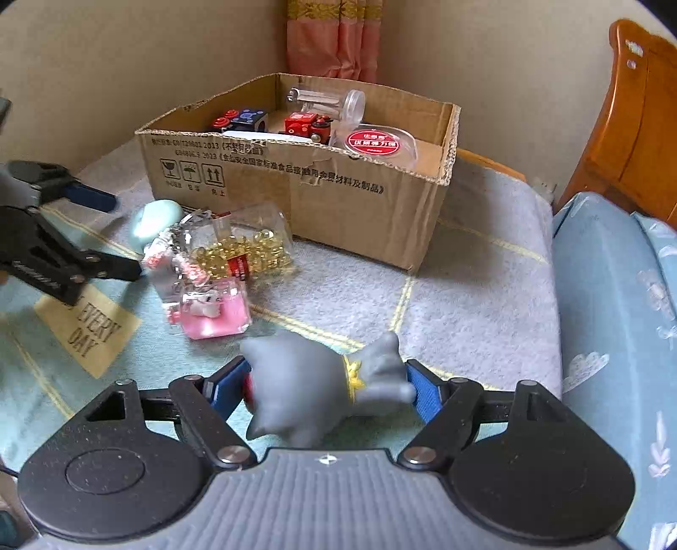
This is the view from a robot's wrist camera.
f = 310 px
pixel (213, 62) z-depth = 0.504 m
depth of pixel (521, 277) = 0.235 m
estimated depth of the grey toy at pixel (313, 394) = 0.110 m
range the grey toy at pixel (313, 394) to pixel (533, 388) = 0.075 m
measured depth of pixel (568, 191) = 0.740 m
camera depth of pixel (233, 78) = 0.587 m
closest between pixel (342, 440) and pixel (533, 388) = pixel (533, 388)
